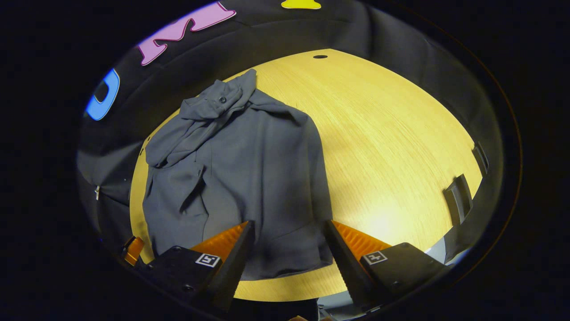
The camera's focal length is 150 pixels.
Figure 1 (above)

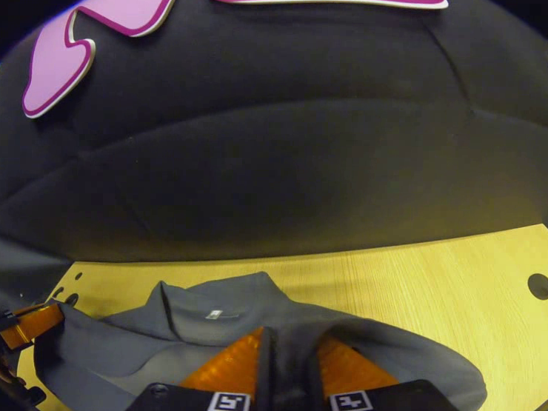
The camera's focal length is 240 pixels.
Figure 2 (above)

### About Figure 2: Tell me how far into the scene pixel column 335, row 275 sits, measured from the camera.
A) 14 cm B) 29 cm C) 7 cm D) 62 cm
B)

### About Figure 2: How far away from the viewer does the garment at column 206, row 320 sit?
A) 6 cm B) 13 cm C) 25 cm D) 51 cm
C)

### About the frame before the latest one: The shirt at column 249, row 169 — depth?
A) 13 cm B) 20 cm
B)

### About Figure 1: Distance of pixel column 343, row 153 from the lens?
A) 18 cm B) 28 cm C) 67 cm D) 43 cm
A)

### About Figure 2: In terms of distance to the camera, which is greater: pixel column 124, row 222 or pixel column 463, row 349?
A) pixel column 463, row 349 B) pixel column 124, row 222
B)

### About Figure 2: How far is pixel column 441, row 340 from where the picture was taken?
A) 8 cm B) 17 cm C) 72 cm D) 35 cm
B)

